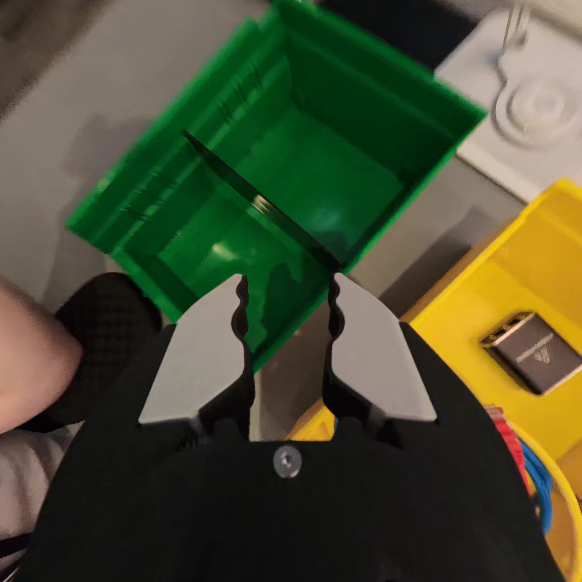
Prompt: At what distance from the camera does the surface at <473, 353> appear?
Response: Roughly 0.244 m.

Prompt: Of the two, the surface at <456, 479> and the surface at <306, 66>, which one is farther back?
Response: The surface at <306, 66>.

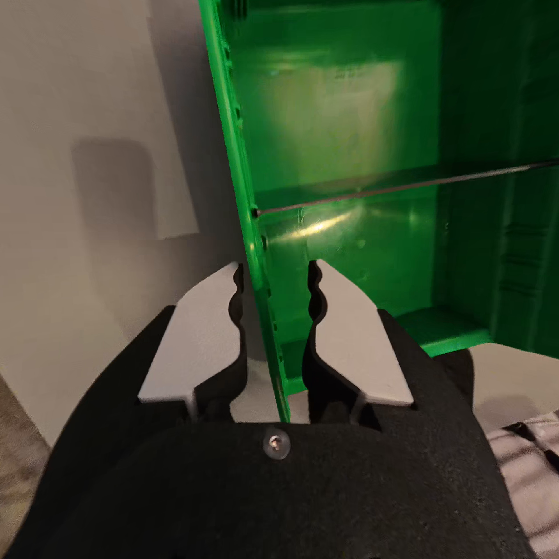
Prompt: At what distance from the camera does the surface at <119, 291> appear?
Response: Roughly 0.197 m.

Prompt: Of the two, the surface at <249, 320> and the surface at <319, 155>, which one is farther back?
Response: The surface at <249, 320>.

